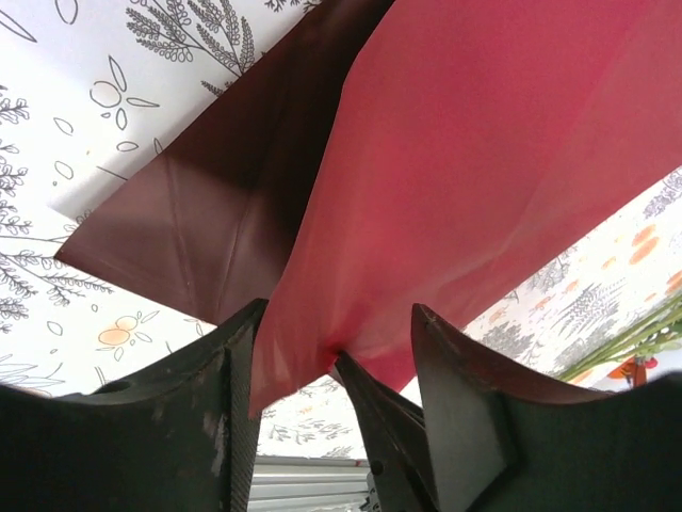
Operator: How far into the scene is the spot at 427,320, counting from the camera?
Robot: 120 mm
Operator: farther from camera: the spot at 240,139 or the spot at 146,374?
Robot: the spot at 240,139
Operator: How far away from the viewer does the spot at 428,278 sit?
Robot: 254 mm
